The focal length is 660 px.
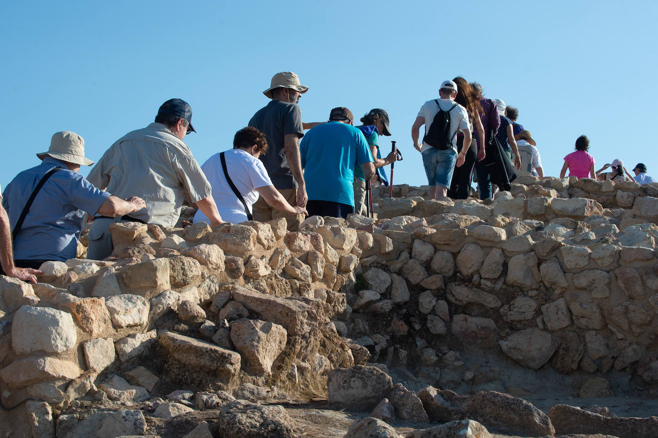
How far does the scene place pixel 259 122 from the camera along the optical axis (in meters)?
5.58

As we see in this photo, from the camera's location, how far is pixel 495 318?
201 inches

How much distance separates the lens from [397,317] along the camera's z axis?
4.96 metres

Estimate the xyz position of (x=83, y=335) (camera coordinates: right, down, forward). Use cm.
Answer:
(-107, 51, 290)

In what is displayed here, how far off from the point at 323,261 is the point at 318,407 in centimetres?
171

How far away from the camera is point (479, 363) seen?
4.91 m

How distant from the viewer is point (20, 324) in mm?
2764

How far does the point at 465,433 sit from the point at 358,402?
974mm

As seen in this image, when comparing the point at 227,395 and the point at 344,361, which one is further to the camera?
the point at 344,361

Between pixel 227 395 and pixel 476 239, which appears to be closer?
pixel 227 395

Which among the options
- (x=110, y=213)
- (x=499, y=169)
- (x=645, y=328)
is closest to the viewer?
(x=110, y=213)

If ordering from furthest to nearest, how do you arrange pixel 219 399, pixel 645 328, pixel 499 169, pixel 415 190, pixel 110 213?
pixel 415 190 → pixel 499 169 → pixel 645 328 → pixel 110 213 → pixel 219 399

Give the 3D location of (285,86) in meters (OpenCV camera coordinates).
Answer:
(-0.38, -1.13, 5.69)

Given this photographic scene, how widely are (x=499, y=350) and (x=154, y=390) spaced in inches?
114

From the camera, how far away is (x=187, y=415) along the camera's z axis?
265 centimetres

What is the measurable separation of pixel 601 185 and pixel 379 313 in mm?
4644

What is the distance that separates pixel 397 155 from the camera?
748 centimetres

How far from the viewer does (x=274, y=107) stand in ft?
18.4

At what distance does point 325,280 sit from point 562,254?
73.0 inches

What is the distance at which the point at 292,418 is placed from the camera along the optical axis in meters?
2.78

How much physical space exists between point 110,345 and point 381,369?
1.83 metres

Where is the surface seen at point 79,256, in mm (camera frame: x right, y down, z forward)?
(-1874, 282, 4984)
